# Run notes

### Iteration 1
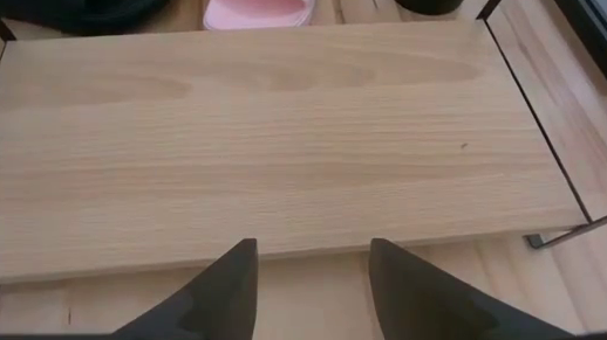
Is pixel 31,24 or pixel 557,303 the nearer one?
pixel 557,303
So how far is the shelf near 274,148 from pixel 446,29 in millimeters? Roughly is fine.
193

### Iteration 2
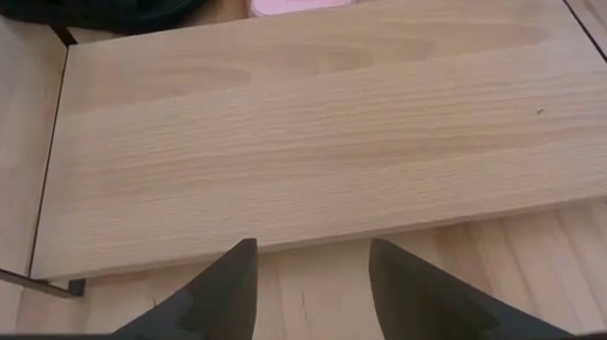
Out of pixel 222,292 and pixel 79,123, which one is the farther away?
pixel 79,123
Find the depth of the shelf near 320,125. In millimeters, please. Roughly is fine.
263
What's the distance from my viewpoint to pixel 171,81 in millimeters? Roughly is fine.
286
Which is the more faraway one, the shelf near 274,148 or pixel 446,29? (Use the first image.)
pixel 446,29
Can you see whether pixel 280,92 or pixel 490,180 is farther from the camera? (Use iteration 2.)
pixel 280,92
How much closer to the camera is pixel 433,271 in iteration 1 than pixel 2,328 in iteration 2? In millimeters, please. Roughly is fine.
160
